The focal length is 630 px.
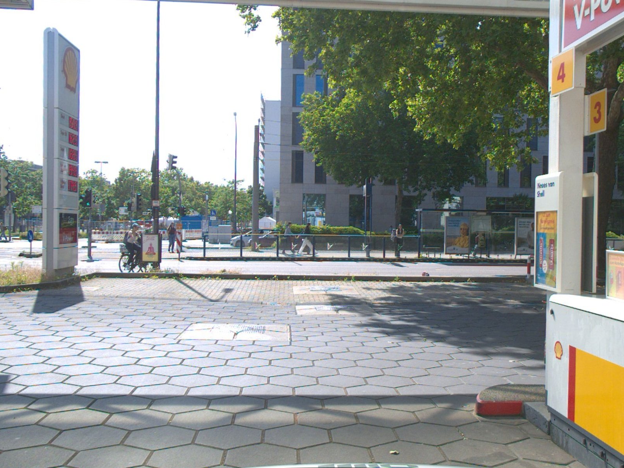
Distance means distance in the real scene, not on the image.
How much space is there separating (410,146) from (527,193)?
19072mm

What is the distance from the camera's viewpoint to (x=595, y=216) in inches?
188

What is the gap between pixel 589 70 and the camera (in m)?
4.83

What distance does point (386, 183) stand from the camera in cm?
5536

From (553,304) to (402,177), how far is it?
51.0 meters

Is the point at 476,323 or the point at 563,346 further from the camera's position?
the point at 476,323

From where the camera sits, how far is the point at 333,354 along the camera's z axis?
7753 mm

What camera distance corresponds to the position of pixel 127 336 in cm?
877

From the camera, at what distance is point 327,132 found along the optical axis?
2160 inches

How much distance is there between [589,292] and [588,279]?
0.35ft

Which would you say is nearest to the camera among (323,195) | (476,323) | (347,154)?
(476,323)

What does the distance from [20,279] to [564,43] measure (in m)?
12.7

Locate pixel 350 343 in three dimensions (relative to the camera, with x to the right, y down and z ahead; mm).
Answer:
(529, 1431, 8626)

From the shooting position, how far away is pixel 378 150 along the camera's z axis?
5313 centimetres

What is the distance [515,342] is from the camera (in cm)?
887

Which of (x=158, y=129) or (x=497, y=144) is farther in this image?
(x=497, y=144)

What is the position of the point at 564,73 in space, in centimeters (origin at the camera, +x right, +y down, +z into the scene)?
(190, -115, 468)

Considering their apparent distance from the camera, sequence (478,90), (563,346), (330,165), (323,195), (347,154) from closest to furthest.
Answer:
1. (563,346)
2. (478,90)
3. (347,154)
4. (330,165)
5. (323,195)

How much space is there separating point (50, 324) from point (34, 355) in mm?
2282

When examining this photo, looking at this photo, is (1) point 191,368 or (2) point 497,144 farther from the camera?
(2) point 497,144

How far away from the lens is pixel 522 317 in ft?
37.0

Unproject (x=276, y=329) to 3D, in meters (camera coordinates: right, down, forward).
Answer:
(-0.55, 1.41, 9.79)

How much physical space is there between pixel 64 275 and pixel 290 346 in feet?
32.3
